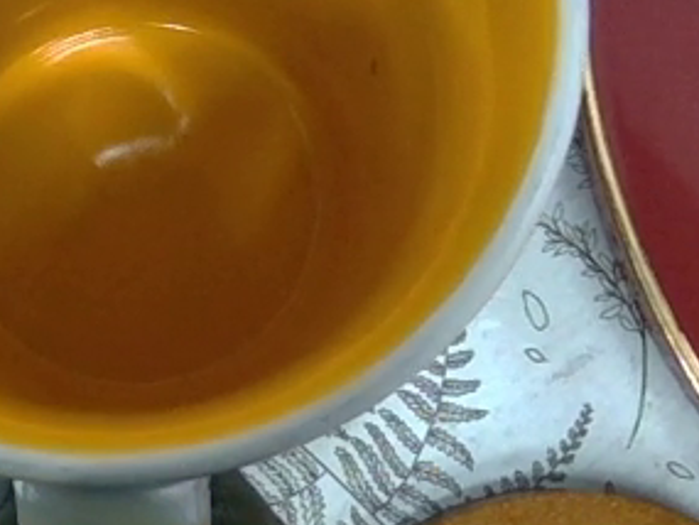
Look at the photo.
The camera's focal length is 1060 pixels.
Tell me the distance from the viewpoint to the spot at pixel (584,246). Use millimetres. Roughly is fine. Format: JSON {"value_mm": 236}
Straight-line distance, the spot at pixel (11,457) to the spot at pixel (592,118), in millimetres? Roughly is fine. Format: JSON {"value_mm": 151}
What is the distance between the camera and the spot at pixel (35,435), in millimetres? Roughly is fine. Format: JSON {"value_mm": 91}
